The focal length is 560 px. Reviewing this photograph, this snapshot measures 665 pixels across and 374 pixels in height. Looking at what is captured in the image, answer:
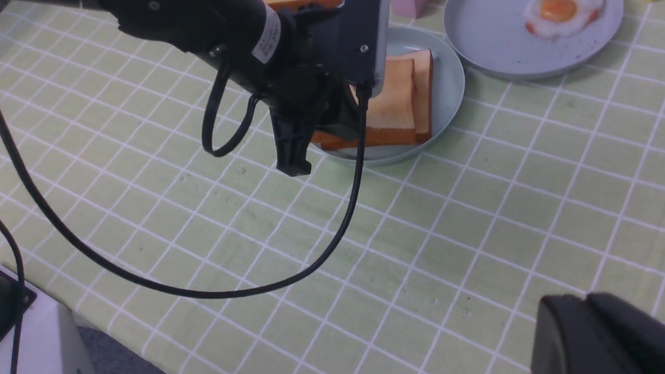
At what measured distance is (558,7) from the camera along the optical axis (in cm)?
60.6

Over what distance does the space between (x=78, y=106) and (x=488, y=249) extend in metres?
0.550

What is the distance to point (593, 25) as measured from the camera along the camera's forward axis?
0.589 metres

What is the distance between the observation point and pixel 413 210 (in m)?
0.531

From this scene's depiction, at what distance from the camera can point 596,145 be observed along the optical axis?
518 millimetres

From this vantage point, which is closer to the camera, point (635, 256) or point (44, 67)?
point (635, 256)

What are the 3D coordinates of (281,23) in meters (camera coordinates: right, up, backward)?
(-0.035, 0.113, -0.392)

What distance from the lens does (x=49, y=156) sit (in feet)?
2.298

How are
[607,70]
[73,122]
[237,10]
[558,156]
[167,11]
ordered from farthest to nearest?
1. [73,122]
2. [607,70]
3. [558,156]
4. [237,10]
5. [167,11]

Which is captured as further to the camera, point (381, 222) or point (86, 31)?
point (86, 31)

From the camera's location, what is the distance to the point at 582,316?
0.315 feet

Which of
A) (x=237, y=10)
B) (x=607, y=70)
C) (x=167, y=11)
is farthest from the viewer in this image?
(x=607, y=70)

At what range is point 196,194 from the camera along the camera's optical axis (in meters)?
0.611

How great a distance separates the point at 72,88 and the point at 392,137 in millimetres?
462

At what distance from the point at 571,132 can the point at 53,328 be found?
545mm

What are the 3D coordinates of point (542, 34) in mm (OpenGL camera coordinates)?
(227, 165, -599)

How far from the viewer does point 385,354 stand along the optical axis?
464 millimetres

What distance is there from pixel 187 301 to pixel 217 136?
20.0 centimetres

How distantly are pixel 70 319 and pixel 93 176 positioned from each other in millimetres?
167

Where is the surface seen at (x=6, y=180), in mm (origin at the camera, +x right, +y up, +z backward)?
(-396, 7, -698)

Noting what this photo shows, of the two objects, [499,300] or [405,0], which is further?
[405,0]

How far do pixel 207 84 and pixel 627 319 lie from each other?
0.655 meters

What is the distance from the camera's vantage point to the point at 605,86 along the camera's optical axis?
55.0cm
